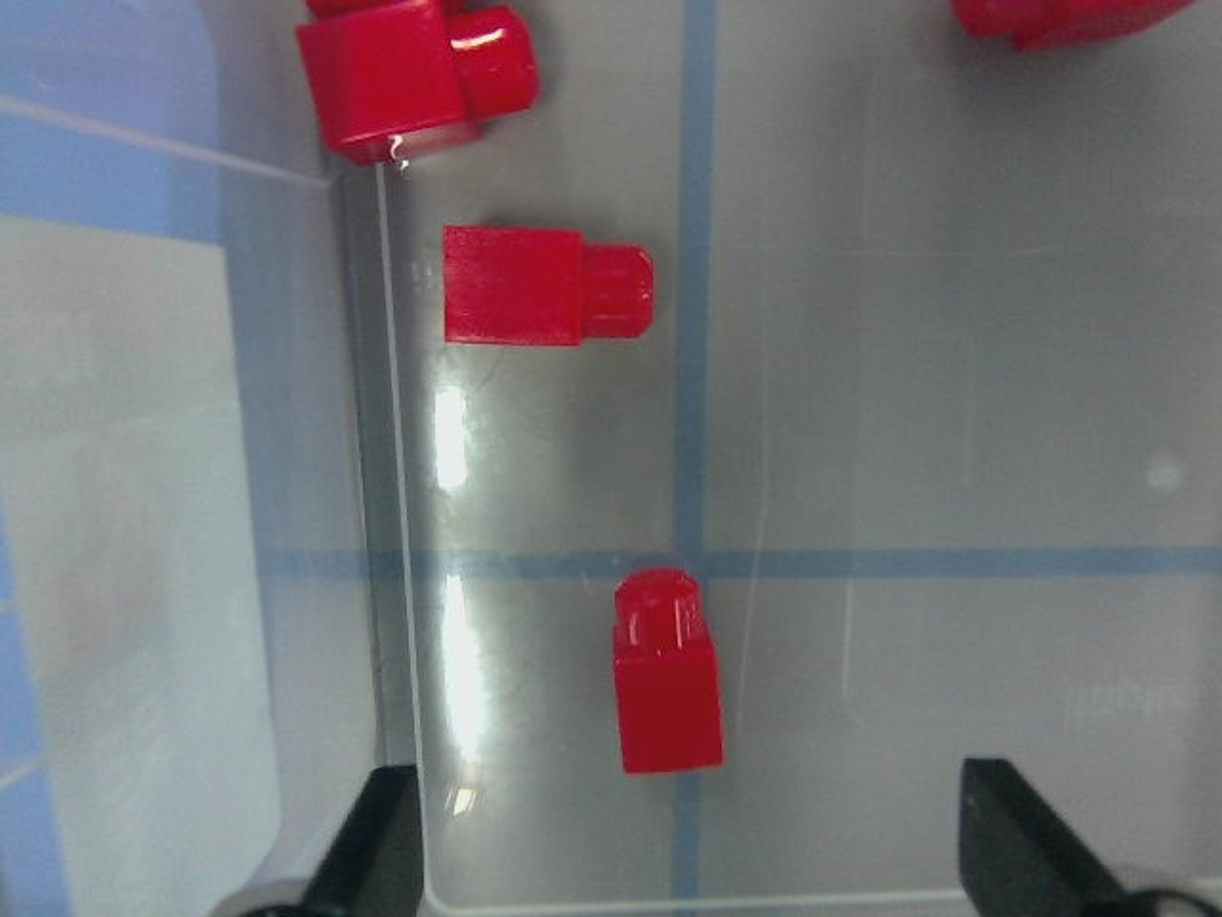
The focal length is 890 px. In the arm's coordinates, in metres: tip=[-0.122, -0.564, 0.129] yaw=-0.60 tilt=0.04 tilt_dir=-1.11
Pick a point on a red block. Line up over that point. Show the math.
Red block: pixel (669, 696)
Going straight down, the gripper lands at: (649, 611)
Offset right in the picture ≈ 0.006 m
Offset up in the picture ≈ -0.024 m
Picture right, in the arm's axes = (cos(yaw), sin(yaw)) = (cos(-0.60), sin(-0.60)) = (0.825, -0.565)
Picture up, in the arm's axes = (-sin(yaw), cos(yaw)) = (0.565, 0.825)
Move = offset right × picture right + offset up × picture up = 0.006 × (0.825, -0.565) + (-0.024) × (0.565, 0.825) = (-0.009, -0.023) m
New position = tip + move = (-0.122, -0.564) + (-0.009, -0.023) = (-0.131, -0.587) m
Distance to move = √((-0.009)² + (-0.023)²) = 0.025 m
Lined up before moving (within 0.02 m)? 0.025 ≥ 0.02, so no
